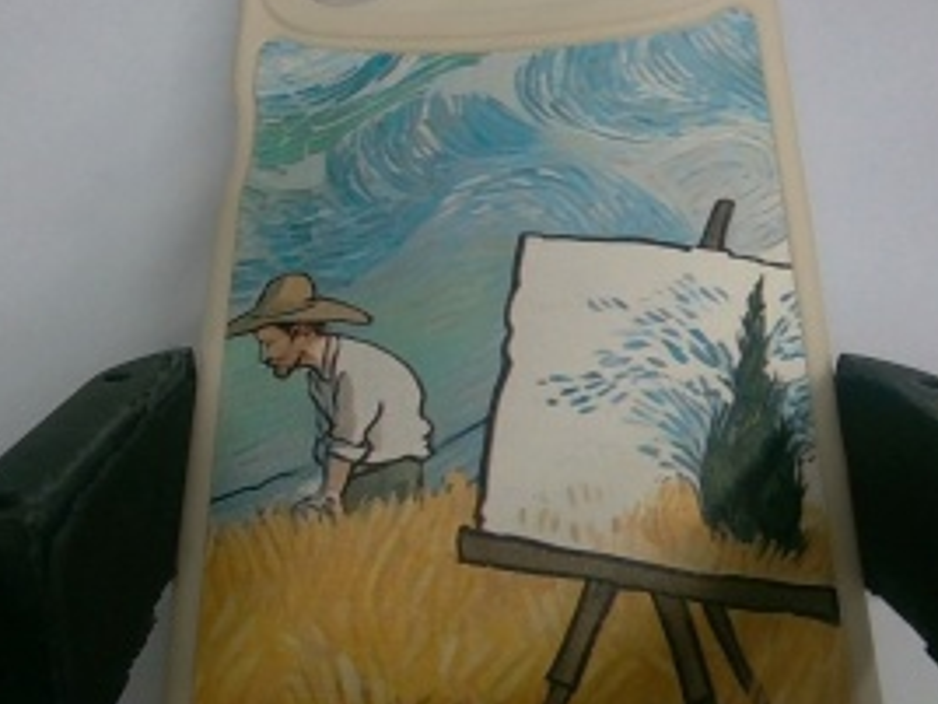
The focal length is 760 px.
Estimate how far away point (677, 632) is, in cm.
7.0
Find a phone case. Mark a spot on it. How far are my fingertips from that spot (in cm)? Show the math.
Where the fingertips would meet: at (513, 387), depth ≈ 11.2 cm
Phone case: at (519, 562), depth ≈ 7.2 cm
Forward = object depth - fingertip depth = 7.2 - 11.2 = -4.0 cm
Right of the fingertips ≈ -0.3 cm
Down from the fingertips ≈ 1.4 cm
Distance = √(forward² + right² + down²) = √((-4.0)² + (-0.3)² + 1.4²) = 4.2 cm
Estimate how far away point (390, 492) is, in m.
0.075
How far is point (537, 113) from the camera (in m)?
0.090
